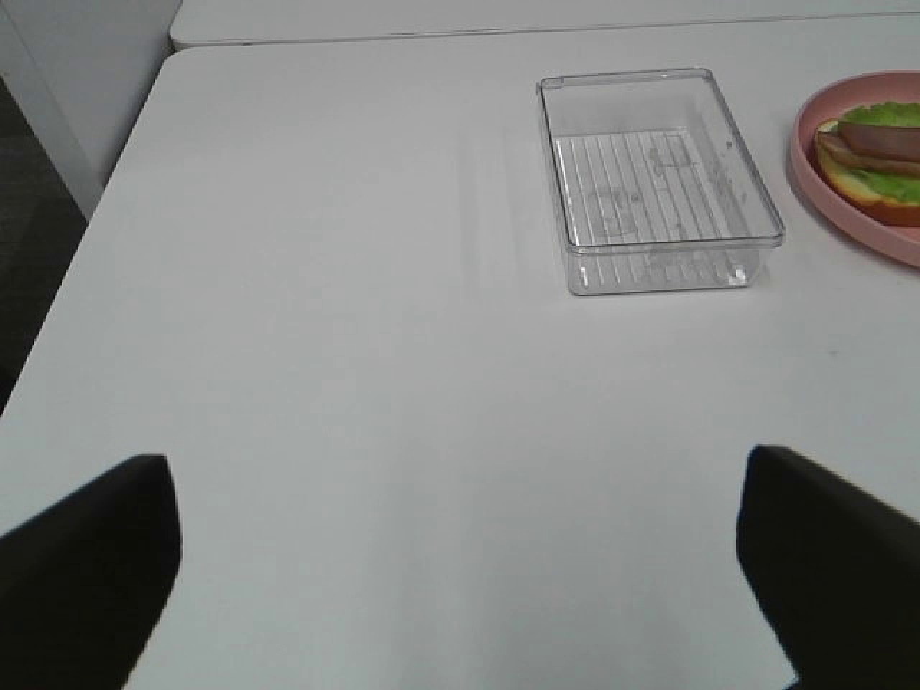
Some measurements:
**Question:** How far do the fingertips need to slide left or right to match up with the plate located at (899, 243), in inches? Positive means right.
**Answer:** 11.3

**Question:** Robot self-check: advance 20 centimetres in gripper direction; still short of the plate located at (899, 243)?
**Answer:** Yes

